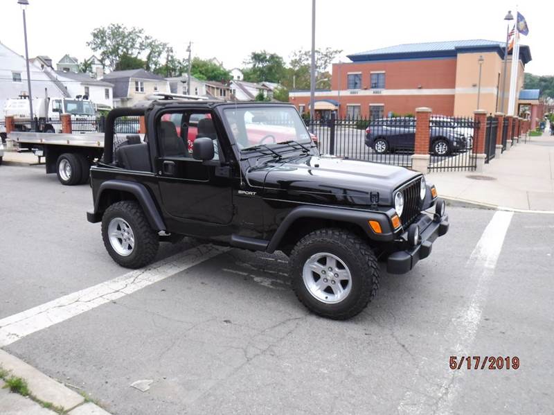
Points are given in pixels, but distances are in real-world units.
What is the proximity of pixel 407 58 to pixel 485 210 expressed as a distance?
171ft

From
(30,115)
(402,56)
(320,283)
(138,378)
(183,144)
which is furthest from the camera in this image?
(402,56)

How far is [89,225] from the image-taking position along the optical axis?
808 cm

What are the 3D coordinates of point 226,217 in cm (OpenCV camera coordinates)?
(-51, 10, 500)

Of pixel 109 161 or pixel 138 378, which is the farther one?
pixel 109 161

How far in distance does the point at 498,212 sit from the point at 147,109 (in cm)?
705

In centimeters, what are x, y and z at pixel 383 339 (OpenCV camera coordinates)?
(87, 108, 411)

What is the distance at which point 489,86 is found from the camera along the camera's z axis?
5241 cm

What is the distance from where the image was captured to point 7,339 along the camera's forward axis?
4086 millimetres

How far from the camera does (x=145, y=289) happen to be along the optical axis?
5227 mm

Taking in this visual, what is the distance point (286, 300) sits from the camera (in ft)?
16.1

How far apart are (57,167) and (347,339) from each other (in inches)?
422

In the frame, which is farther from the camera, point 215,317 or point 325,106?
point 325,106

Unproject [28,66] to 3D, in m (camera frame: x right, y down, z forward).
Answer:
(-12.76, -7.24, 25.58)

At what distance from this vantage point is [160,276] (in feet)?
18.4

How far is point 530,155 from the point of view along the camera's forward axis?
2186 cm

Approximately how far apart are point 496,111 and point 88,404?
57562 mm

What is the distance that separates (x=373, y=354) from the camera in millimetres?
3852

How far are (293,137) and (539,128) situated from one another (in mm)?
65966

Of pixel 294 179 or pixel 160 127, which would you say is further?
pixel 160 127

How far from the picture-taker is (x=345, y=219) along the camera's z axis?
418cm

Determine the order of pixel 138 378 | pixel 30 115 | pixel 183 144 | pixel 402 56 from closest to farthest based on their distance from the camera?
1. pixel 138 378
2. pixel 183 144
3. pixel 30 115
4. pixel 402 56

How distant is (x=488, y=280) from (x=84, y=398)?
4300mm
